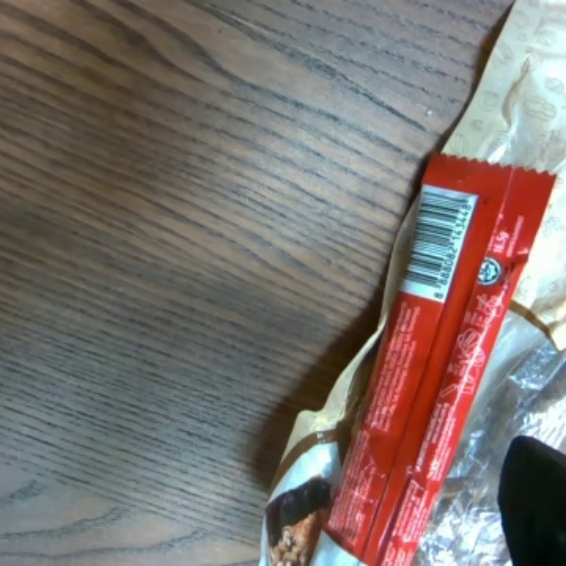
Q: Side offset from my fingertips to the red bar wrapper located at [467, 187]?
A: Right: 71 mm.
Q: Teleop check: in the wrist view, should I jog up or down to line up with the red bar wrapper located at [467, 187], and how far?
A: Up: 33 mm.
Q: Along the gripper's forward direction, how far do the fingertips have left to the red bar wrapper located at [467, 187]?
A: 74 mm.
